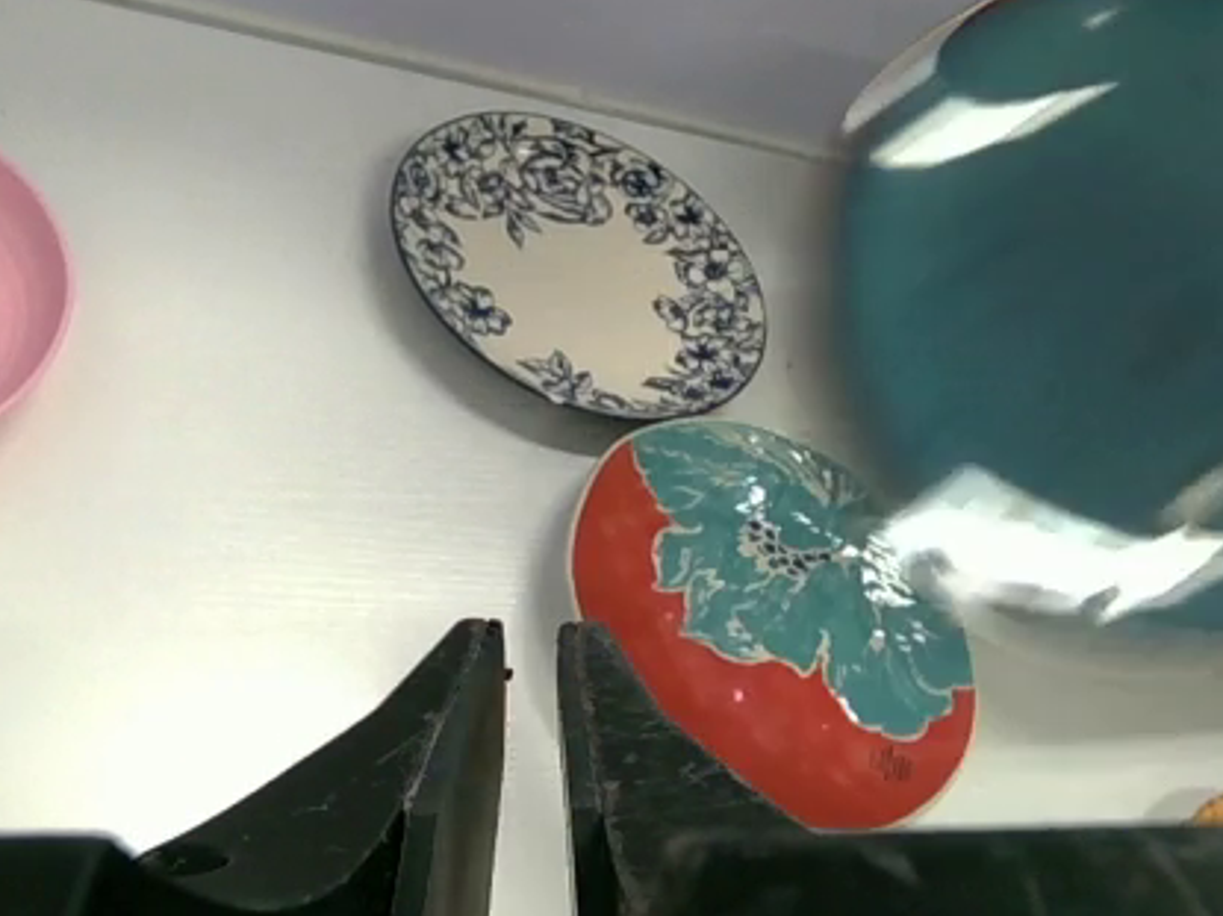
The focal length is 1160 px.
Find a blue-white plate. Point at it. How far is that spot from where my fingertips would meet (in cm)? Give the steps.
Where the fingertips would meet: at (525, 640), depth ≈ 14.9 cm
Blue-white plate: at (573, 260), depth ≈ 63.1 cm
Forward = object depth − fingertip depth = 63.1 − 14.9 = 48.2 cm
Right of the fingertips ≈ 0.7 cm
Down from the fingertips ≈ -15.5 cm
Total distance = √(forward² + right² + down²) = √(48.2² + 0.7² + (-15.5)²) = 50.6 cm
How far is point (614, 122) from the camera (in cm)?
73.4
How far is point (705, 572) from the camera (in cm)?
54.6
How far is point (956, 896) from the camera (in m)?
0.032
